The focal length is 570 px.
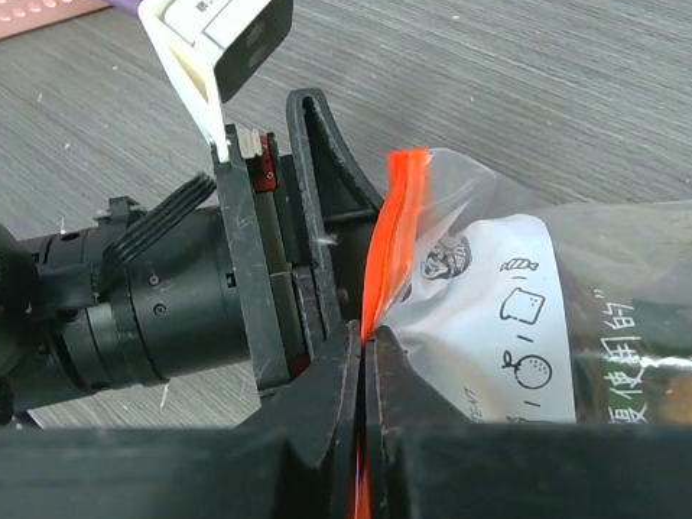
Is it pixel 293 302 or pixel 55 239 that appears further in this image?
pixel 55 239

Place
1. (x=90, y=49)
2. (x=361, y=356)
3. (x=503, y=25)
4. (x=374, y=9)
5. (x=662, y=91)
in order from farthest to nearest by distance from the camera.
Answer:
(x=90, y=49) → (x=374, y=9) → (x=503, y=25) → (x=662, y=91) → (x=361, y=356)

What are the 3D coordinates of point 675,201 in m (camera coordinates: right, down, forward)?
(0.154, -0.027, 0.258)

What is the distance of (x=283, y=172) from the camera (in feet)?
0.613

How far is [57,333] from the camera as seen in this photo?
17.6 centimetres

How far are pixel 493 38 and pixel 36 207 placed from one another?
1.070ft

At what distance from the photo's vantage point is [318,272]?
0.518ft

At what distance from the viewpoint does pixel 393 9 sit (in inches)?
13.42

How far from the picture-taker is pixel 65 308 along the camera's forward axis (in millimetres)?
174

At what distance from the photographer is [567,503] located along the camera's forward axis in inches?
1.21

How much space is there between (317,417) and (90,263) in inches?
4.78

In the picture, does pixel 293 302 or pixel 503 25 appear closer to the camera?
pixel 293 302

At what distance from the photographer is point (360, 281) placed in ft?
0.567

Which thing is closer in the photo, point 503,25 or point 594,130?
point 594,130

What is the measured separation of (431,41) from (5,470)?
0.331 metres

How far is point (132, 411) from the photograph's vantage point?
0.338 m

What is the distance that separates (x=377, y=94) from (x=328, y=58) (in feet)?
0.144

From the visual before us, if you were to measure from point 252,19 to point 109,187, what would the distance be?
0.805 feet

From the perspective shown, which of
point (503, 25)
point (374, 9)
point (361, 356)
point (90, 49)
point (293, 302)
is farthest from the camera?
point (90, 49)

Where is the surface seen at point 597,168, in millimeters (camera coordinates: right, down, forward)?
(124, -45, 275)

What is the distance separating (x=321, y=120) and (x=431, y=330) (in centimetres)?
6.7

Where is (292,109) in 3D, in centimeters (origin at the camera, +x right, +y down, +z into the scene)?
(-1.5, -4.2, 16.1)

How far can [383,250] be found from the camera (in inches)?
5.59
